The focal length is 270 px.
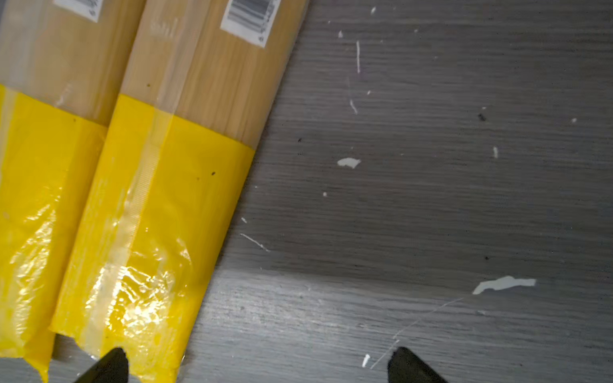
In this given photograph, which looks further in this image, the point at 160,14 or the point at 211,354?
the point at 211,354

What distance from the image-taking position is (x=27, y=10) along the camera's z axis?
12.6cm

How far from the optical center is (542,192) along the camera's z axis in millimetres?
177

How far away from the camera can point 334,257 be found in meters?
0.168

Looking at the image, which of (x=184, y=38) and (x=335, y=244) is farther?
(x=335, y=244)

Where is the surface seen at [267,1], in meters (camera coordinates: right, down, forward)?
(-0.021, -0.089, 0.139)

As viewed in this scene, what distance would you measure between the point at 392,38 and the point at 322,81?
1.75 inches

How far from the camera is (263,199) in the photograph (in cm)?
16.4

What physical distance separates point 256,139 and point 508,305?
6.83 inches

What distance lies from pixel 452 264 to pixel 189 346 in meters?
0.171

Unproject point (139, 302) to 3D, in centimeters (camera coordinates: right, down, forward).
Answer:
(-9.4, 5.9, 13.5)

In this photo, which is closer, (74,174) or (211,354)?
(74,174)

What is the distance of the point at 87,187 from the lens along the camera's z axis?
0.137 metres

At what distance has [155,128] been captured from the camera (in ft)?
0.436

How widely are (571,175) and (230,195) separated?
0.191 m

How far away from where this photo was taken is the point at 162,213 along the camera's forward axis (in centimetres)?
13.5

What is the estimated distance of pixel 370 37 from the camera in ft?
0.552

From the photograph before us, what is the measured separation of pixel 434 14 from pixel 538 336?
18.4cm

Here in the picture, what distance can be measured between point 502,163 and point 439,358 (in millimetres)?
114

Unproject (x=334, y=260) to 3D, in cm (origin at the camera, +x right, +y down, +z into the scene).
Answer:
(1.5, 4.0, 16.8)

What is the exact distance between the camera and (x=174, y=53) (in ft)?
0.439
